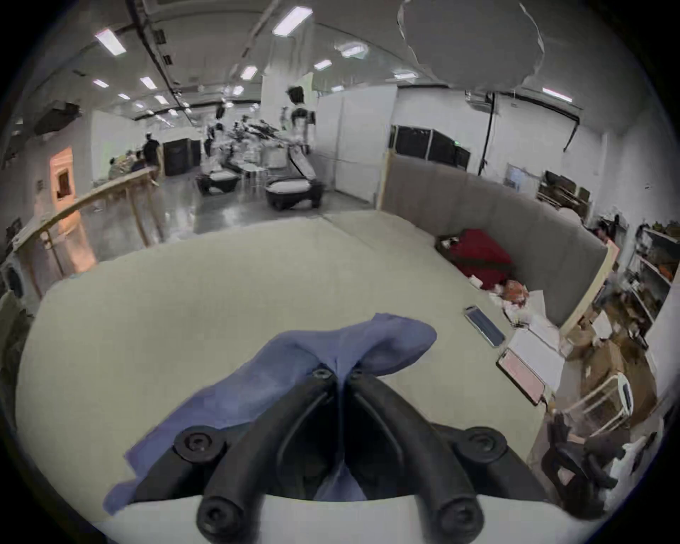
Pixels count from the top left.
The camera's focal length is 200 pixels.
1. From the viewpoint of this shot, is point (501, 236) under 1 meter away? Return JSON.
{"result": true}
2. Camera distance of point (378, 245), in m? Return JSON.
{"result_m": 0.617}
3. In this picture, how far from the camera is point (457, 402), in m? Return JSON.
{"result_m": 0.252}
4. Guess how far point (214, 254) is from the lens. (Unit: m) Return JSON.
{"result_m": 0.485}
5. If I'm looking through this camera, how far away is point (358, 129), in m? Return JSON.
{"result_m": 2.305}
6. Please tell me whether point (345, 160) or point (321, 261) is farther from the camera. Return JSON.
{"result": "point (345, 160)"}
